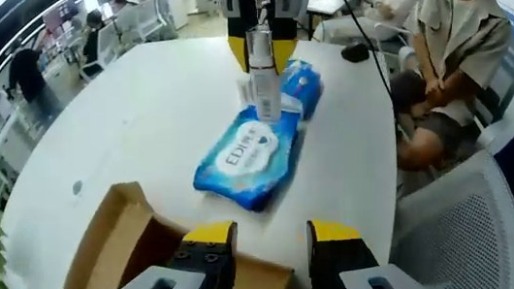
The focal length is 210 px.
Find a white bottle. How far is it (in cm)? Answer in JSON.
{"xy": [262, 69], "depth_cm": 21.1}
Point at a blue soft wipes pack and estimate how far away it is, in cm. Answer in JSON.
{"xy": [249, 161], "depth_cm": 28.5}
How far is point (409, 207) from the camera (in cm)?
22.9
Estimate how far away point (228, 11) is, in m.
0.18
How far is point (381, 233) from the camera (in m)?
0.23
